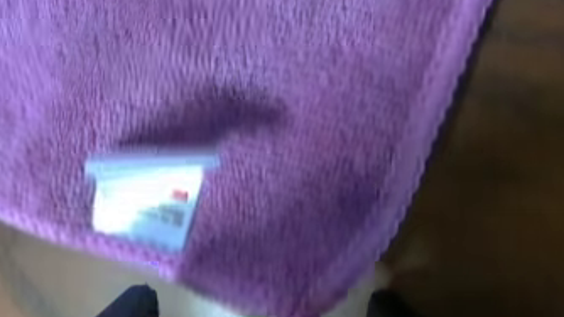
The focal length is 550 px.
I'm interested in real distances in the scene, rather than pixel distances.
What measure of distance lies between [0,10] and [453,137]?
0.307 feet

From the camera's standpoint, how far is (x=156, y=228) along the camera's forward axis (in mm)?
102

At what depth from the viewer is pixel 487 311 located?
3.70 inches

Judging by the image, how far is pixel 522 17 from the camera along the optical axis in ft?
0.279

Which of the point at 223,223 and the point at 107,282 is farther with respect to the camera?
the point at 107,282

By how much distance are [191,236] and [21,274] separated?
56 mm

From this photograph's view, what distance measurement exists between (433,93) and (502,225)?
25 millimetres

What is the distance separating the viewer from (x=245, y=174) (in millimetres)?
97

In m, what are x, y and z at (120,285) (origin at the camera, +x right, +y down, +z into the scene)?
(-0.035, 0.028, 0.121)

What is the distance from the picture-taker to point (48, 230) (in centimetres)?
10.9

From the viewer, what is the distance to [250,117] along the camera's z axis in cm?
9.5

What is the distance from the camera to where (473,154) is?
0.298ft

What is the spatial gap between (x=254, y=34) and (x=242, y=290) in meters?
0.045

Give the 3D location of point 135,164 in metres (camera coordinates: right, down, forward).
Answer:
(-0.027, 0.001, 0.102)

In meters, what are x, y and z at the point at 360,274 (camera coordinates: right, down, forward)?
(0.013, 0.019, 0.094)

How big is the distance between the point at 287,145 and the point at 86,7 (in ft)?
0.158

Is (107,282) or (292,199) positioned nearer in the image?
(292,199)

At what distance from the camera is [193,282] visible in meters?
0.100

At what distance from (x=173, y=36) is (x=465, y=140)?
53 mm

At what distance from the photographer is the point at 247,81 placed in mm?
94
